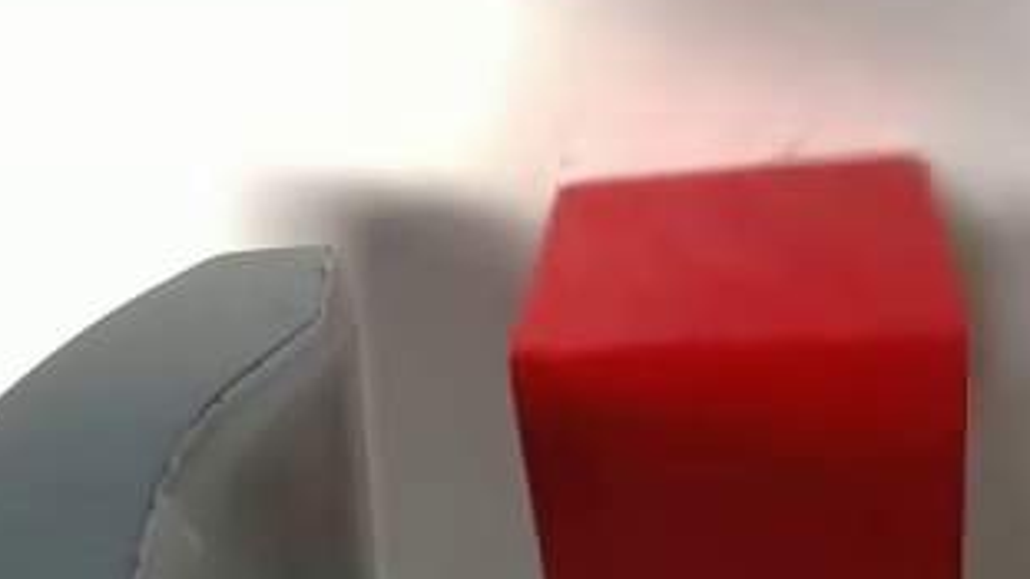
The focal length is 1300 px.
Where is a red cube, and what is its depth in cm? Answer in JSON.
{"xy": [733, 342], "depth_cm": 11.4}
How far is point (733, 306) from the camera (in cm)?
11.9
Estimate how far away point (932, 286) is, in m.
0.115
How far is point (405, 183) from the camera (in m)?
0.158
